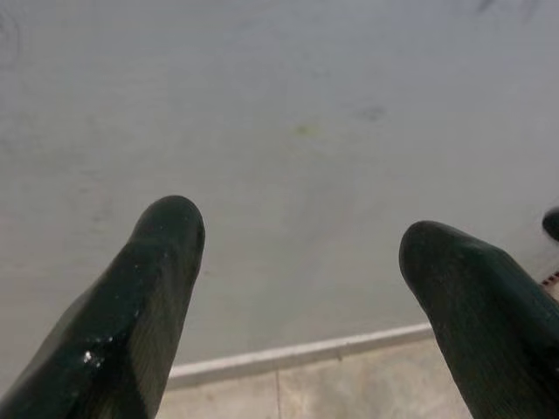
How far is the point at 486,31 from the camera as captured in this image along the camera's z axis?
311 mm

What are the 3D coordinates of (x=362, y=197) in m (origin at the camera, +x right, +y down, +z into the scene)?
(0.099, -0.015, 0.439)

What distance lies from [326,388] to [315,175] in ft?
2.183

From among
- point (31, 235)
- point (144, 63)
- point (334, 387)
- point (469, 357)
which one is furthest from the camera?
point (334, 387)

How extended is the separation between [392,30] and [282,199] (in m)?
0.197

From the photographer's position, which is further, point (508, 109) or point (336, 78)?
point (508, 109)

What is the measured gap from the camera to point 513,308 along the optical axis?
62 mm

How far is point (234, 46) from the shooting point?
0.258m

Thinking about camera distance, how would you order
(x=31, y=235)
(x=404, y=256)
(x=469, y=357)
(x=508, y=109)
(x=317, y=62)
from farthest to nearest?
(x=508, y=109) → (x=31, y=235) → (x=317, y=62) → (x=404, y=256) → (x=469, y=357)

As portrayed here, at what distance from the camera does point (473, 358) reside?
71 mm

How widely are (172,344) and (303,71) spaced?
0.259m

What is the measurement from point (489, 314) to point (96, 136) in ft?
0.970

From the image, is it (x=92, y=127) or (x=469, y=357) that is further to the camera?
(x=92, y=127)

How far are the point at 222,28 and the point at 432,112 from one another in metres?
0.233

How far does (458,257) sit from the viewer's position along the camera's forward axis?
3.04 inches

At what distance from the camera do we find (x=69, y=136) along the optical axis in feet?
0.902

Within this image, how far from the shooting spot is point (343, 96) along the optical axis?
0.320 metres

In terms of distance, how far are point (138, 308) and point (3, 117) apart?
0.894 feet

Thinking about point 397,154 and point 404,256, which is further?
point 397,154

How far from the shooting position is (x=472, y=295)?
7.2cm

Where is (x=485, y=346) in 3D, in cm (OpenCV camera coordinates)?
(3.9, 2.6, 6.7)

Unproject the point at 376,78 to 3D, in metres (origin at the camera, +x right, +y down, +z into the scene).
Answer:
(0.084, -0.118, 0.316)

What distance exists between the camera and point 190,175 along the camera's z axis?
1.101 ft
